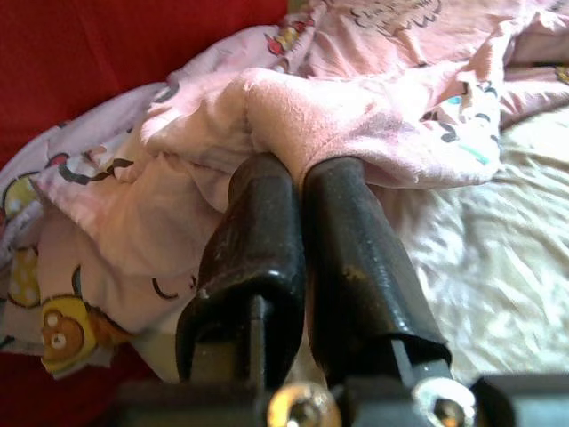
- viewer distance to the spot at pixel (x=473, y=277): 36.3 cm
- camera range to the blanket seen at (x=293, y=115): 8.3 cm
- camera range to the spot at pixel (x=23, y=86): 37.9 cm
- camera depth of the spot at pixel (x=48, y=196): 34.8 cm
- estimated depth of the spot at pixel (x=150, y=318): 34.9 cm
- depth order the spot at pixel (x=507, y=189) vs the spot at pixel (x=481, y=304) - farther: the spot at pixel (x=507, y=189)
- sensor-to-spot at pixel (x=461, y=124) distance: 34.8 cm
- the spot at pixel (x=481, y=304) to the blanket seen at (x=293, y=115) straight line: 34.6 cm
